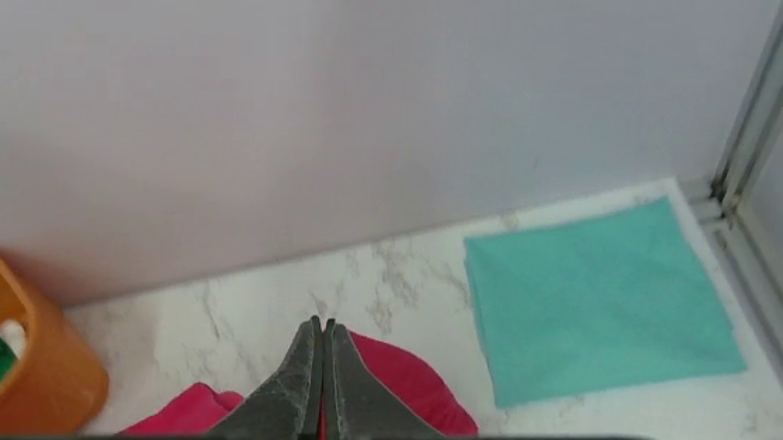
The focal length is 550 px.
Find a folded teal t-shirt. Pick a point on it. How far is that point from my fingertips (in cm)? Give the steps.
Where the fingertips would meet: at (323, 336), depth ≈ 14.9 cm
Folded teal t-shirt: at (593, 302), depth ≈ 57.9 cm
Ahead = object depth - fingertip depth = 57.9 - 14.9 = 43.0 cm
Right of the fingertips ≈ 28.1 cm
Down from the fingertips ≈ 2.5 cm
Distance = √(ahead² + right² + down²) = √(43.0² + 28.1² + 2.5²) = 51.4 cm
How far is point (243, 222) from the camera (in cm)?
70.2
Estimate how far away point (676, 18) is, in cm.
47.8
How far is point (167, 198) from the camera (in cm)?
66.1
